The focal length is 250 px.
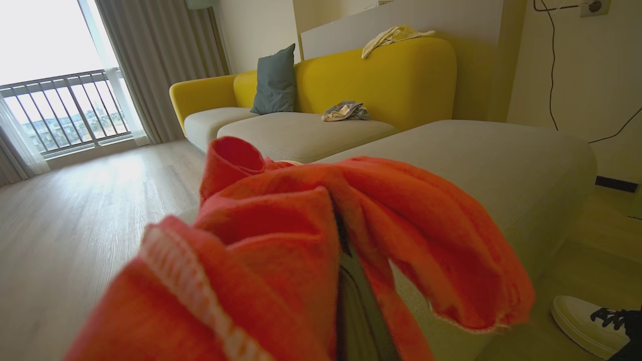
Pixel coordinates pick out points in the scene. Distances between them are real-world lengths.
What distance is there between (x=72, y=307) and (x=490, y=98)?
178.1 cm

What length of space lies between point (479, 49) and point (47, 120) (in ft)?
12.922

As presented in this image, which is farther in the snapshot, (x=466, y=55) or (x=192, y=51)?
(x=192, y=51)

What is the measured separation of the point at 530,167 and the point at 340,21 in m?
1.382

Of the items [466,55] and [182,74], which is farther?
[182,74]

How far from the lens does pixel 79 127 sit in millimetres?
2730

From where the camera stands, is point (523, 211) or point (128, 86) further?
point (128, 86)

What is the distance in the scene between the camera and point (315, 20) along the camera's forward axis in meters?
2.001

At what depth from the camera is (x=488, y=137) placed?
26.74 inches

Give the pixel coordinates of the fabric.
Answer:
[280,240]

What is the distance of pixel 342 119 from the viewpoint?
1105mm

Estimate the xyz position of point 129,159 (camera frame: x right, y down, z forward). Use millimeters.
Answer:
(-2003, -210, 2566)

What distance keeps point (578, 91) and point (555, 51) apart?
188 mm

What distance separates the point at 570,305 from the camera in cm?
55.2

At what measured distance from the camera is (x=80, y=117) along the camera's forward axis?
2714 millimetres

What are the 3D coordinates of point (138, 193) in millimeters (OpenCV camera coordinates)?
(-1224, 95, 1657)

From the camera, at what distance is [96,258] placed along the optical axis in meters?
1.042

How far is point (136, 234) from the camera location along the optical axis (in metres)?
1.179
